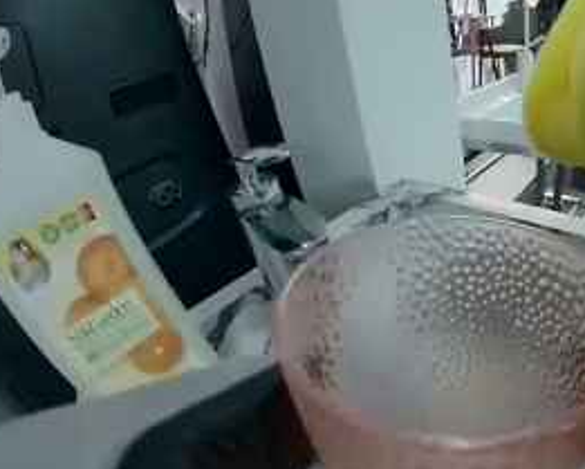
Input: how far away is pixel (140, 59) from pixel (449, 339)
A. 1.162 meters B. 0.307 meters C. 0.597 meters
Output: C
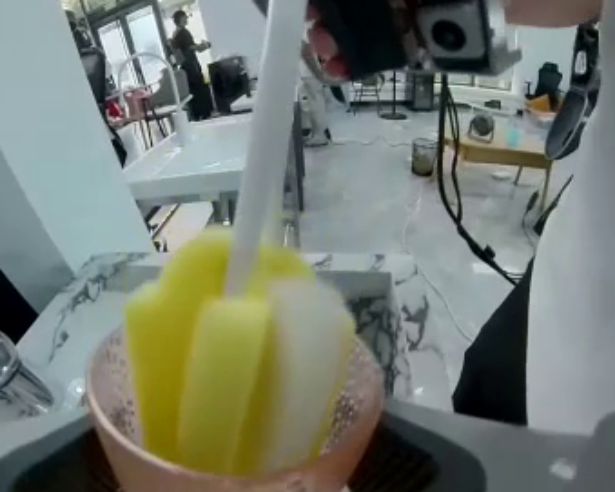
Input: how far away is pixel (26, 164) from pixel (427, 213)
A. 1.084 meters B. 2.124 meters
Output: B
